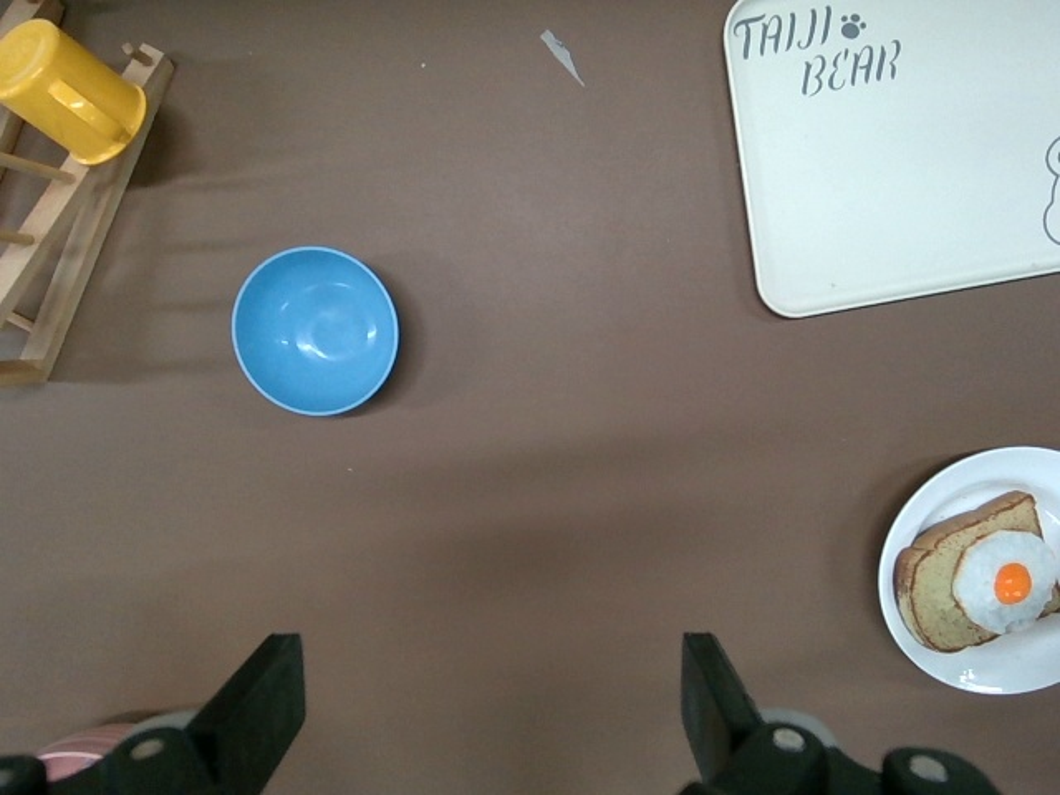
(1) To drag the yellow cup toward the centre of the photo, which way should it be pulled, left or right?
Solution: right
(2) Turning the picture 90 degrees anticlockwise into portrait, which half would hold the yellow cup, the top or bottom?
Solution: bottom
